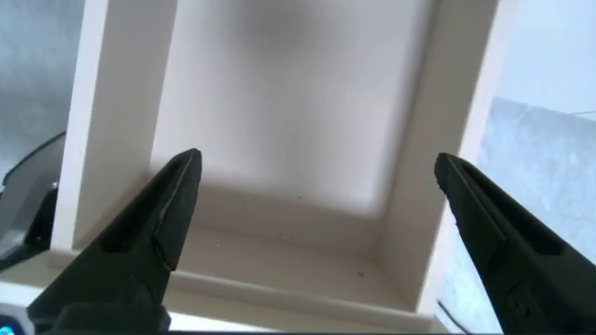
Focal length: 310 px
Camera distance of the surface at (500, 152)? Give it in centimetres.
approximately 76 cm
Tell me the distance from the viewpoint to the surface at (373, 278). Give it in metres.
approximately 0.33 m
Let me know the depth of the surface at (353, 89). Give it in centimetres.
approximately 38 cm
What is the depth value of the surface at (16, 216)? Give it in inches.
approximately 20 in
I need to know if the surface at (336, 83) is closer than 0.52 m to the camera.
yes
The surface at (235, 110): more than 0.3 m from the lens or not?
yes
